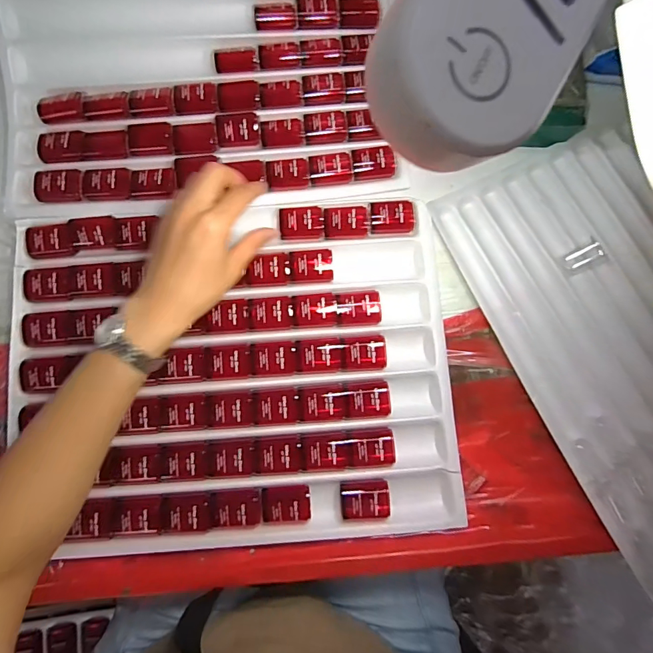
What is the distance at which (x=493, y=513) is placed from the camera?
1.330 feet

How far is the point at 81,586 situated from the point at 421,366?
1.117 ft

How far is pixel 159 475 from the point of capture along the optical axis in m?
0.369

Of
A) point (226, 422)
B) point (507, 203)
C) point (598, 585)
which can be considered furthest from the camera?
point (598, 585)

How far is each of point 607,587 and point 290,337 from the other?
599 millimetres

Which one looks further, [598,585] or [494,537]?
[598,585]

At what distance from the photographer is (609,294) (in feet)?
1.358

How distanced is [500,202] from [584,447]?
23.4 cm

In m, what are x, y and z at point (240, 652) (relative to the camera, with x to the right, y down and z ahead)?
(-0.073, 0.264, 0.374)

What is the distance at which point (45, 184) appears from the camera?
373 mm

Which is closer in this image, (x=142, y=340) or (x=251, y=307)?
(x=142, y=340)

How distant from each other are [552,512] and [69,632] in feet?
2.043

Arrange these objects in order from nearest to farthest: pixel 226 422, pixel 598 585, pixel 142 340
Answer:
pixel 142 340 < pixel 226 422 < pixel 598 585

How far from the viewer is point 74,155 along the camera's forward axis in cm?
38.1

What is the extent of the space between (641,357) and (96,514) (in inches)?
19.71

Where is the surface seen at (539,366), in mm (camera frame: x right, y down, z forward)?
(192, 32, 403)

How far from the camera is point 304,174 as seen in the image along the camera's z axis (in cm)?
39.2

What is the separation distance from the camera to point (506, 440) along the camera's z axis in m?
0.407

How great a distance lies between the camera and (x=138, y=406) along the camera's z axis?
0.365 meters

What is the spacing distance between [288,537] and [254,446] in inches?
3.29

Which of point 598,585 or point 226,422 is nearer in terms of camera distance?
point 226,422

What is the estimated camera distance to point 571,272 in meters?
0.410

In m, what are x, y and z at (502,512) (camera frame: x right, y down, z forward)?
(0.153, 0.160, 0.405)
